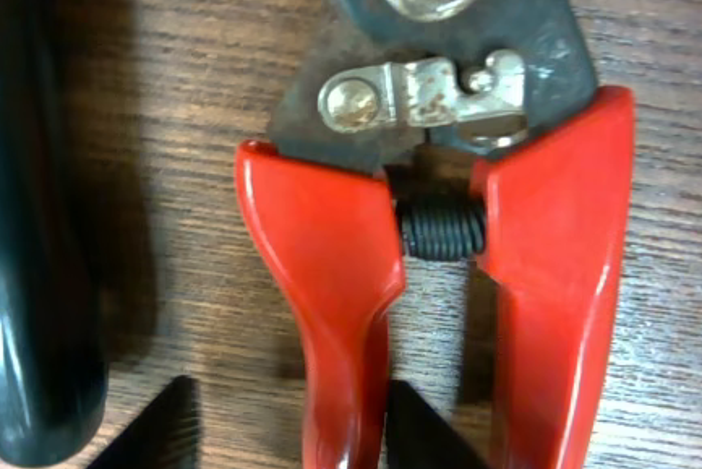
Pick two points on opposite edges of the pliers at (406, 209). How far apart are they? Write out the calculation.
Actual size: about 5.0 cm
Edges: (242, 208), (627, 211)
Size in the image = sqrt((627 - 242)^2 + (211 - 208)^2) = 385 px
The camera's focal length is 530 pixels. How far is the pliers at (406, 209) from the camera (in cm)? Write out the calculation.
Depth = focal length * actual size / size in the image = 530 * 5.0 / 385 = 6.9 cm
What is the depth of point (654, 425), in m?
0.101
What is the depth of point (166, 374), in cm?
10.1
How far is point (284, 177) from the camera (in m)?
0.070
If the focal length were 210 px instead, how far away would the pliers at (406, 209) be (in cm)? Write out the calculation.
Depth = focal length * actual size / size in the image = 210 * 5.0 / 385 = 2.7 cm
